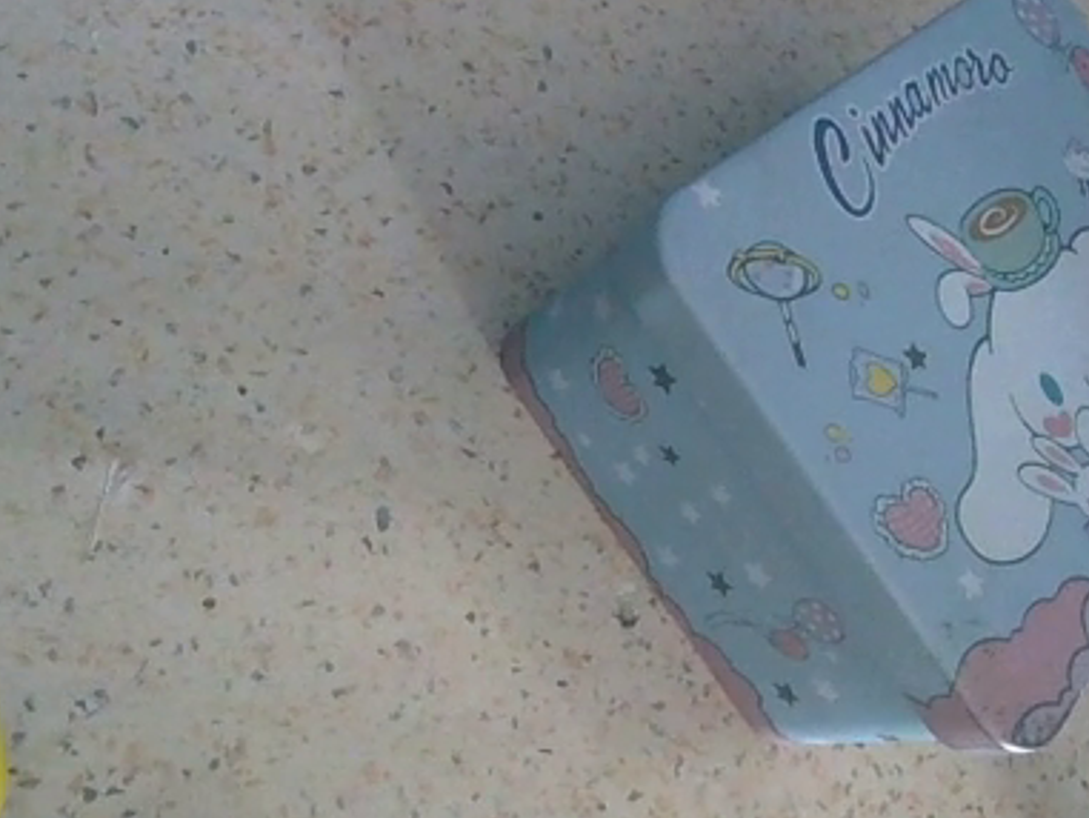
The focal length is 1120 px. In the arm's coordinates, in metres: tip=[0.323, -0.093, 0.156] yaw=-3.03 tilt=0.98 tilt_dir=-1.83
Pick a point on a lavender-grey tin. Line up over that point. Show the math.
Lavender-grey tin: at (910, 393)
Where the gripper would land: (192, 773)
Error right in the image: about 0.118 m
Error up in the image: about 0.072 m
Image right, in the arm's axes = (cos(yaw), sin(yaw)) = (cos(-3.03), sin(-3.03)) = (-0.994, -0.111)
Image up, in the arm's axes = (-sin(yaw), cos(yaw)) = (0.111, -0.994)
Move = error right * image right + error up * image up = 0.118 * (-0.994, -0.111) + 0.072 * (0.111, -0.994) = (-0.109, -0.085) m
New position = tip + move = (0.323, -0.093) + (-0.109, -0.085) = (0.214, -0.178) m
Distance to move = sqrt((-0.109)^2 + (-0.085)^2) = 0.138 m
Already lined up (within 0.02 m)? 0.138 >= 0.02, so no
